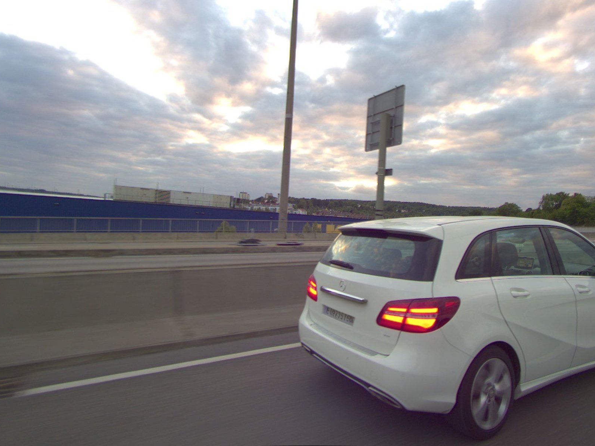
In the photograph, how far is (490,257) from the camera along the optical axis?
8.94 feet

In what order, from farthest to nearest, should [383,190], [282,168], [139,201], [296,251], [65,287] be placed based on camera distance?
[139,201] > [282,168] > [383,190] > [65,287] > [296,251]

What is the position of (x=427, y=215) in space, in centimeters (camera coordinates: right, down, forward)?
(102, -5, 284)

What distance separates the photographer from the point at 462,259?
8.61ft

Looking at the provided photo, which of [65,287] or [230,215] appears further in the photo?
[230,215]

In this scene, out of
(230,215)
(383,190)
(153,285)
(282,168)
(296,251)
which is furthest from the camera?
(230,215)

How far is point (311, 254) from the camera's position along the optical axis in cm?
211

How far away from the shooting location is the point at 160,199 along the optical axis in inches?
2575

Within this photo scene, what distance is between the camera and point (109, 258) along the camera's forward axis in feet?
40.4

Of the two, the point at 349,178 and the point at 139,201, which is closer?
the point at 349,178

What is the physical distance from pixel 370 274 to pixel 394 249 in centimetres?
25

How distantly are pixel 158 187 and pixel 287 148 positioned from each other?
39.0m

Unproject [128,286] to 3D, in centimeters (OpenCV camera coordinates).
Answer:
(-213, 77, 472)

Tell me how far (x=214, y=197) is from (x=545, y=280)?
228 ft

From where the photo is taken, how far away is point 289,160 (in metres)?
32.3

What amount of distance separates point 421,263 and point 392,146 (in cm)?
1794

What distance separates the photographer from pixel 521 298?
8.95 ft

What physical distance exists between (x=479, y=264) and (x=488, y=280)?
0.42 feet

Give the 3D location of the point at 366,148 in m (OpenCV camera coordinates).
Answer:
(4.08, -4.21, 21.49)

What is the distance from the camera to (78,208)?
160 ft

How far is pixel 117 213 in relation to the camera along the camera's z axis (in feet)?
167

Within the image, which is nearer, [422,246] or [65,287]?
[422,246]

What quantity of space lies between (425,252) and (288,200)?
1183 inches
